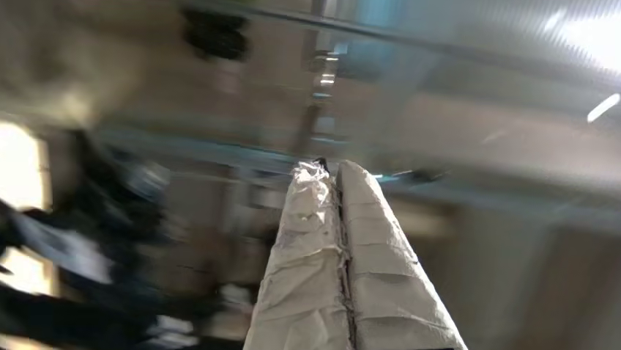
| the spot at pixel (158,240) depth estimate (centimetres) | 72 |
| further back: the spot at pixel (39,340) or the spot at pixel (119,231) | spot at pixel (119,231) |
| estimated depth of the spot at pixel (121,193) (centimetres) | 70 |
| the spot at pixel (122,247) camera range (centimetres) | 71 |
| est. distance the spot at pixel (121,193) to the spot at pixel (119,231) (centimetres) | 6 |
| the spot at pixel (122,247) to the spot at pixel (39,340) straight line (centimetres) | 29 |
